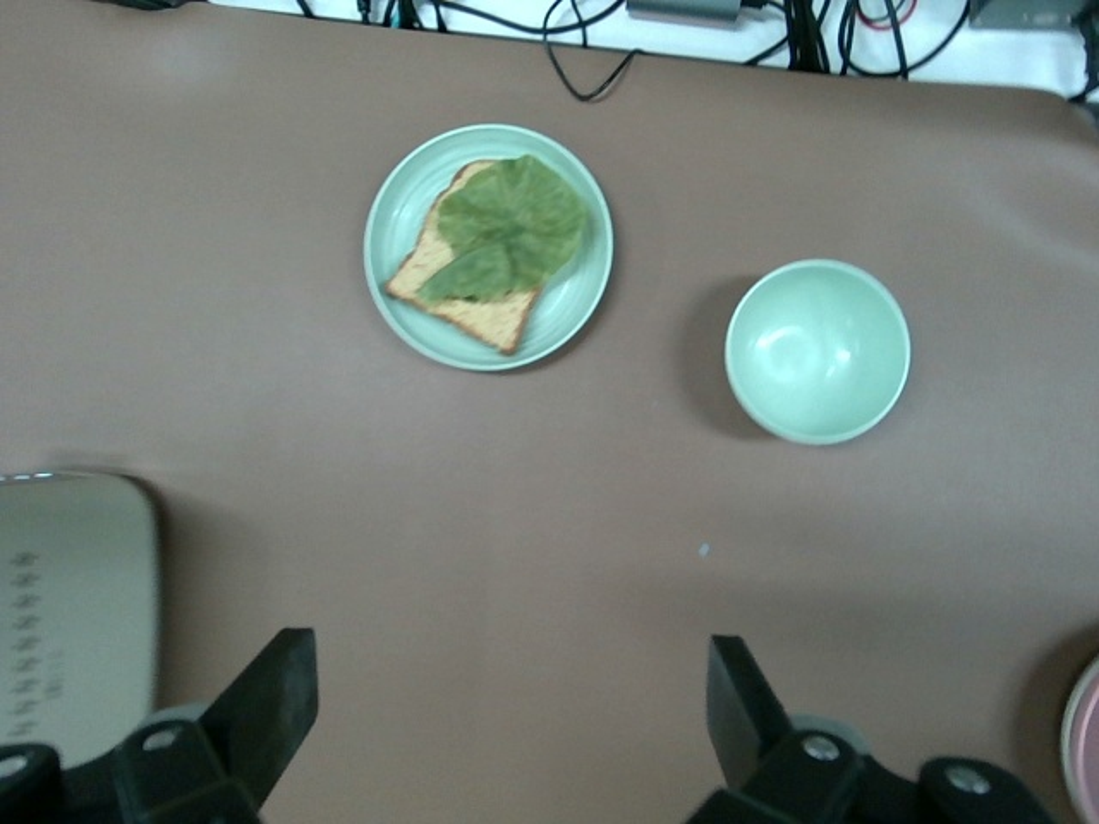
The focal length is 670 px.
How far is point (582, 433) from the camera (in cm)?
54.9
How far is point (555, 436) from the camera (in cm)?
55.0
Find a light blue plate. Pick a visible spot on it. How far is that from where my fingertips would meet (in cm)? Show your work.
Where the fingertips would meet: at (513, 671), depth ~ 16.4 cm
Light blue plate: at (421, 175), depth ~ 54.9 cm
Ahead = object depth - fingertip depth = 54.9 - 16.4 = 38.5 cm
Right of the fingertips ~ -10.0 cm
Down from the fingertips ~ -26.4 cm
Distance = sqrt(ahead**2 + right**2 + down**2) = sqrt(38.5**2 + (-10.0)**2 + (-26.4)**2) = 47.7 cm
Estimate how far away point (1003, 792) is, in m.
0.093
